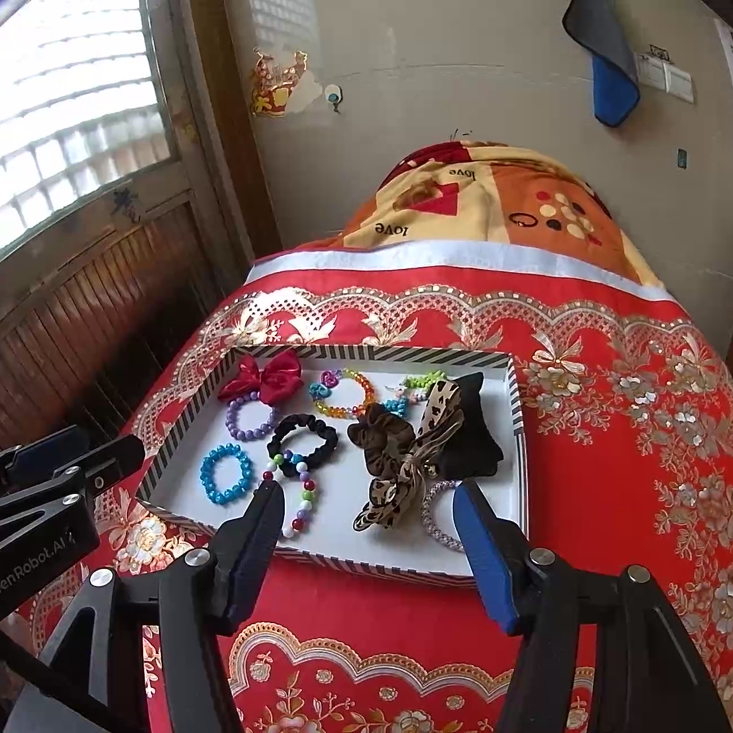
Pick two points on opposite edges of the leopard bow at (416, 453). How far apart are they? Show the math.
Physical size ≈ 11.9 cm
Edge pixels: (369, 526), (459, 390)
Size in the image = √((459 - 369)² + (526 - 390)²) = 163 px
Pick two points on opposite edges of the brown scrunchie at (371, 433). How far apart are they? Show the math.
Physical size ≈ 4.8 cm
Edge pixels: (365, 461), (396, 415)
Size in the image = √((396 - 365)² + (461 - 415)²) = 55 px
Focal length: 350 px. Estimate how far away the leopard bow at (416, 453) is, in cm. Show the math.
Distance from the camera = focal length · physical size / size in the image = 350 · 11.9 / 163 = 25.6 cm
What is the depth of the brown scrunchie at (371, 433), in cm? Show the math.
Distance from the camera = focal length · physical size / size in the image = 350 · 4.8 / 55 = 30.5 cm
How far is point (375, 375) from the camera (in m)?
0.384
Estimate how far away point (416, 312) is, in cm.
42.9
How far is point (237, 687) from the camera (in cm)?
17.6
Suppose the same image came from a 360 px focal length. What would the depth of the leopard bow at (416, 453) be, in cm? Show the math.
Distance from the camera = focal length · physical size / size in the image = 360 · 11.9 / 163 = 26.3 cm
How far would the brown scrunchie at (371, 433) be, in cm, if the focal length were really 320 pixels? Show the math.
Distance from the camera = focal length · physical size / size in the image = 320 · 4.8 / 55 = 27.9 cm
